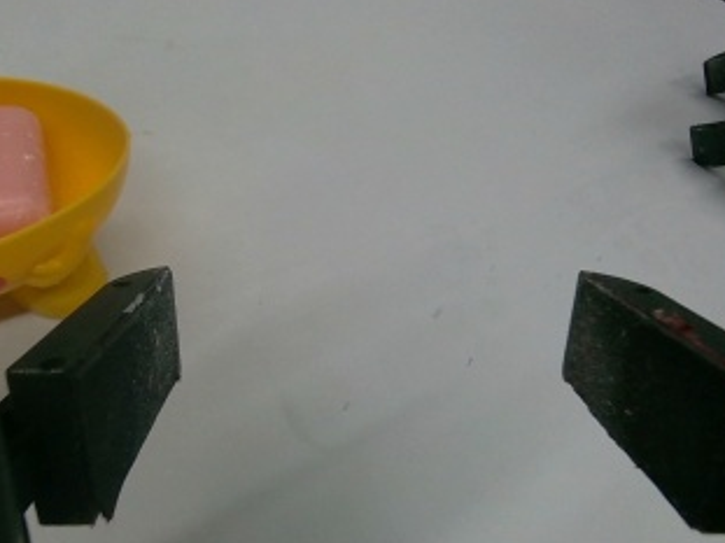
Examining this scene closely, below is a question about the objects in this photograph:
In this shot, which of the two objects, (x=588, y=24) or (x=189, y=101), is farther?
(x=588, y=24)

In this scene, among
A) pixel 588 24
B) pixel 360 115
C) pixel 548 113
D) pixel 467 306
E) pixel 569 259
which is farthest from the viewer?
pixel 588 24

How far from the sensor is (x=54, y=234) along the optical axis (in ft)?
0.427

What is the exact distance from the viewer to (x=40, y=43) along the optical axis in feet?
0.812

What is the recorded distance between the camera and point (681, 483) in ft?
0.241

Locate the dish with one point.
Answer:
[78,182]

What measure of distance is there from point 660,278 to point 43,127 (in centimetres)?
26.0

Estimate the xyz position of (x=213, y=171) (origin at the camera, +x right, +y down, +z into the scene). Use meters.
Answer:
(-0.067, -0.045, 0.221)

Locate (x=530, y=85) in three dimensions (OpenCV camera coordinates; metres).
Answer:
(0.099, -0.111, 0.309)

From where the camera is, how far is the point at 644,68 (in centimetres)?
34.7

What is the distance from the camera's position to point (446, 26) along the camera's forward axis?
32.9cm

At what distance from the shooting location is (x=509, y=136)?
277mm

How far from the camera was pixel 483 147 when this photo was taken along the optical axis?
268mm

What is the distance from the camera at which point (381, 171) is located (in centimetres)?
24.2

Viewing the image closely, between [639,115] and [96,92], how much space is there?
0.305 metres

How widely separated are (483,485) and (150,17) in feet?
0.947

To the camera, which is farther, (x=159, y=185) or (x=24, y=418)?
(x=159, y=185)

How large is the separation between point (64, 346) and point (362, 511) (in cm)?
12.0
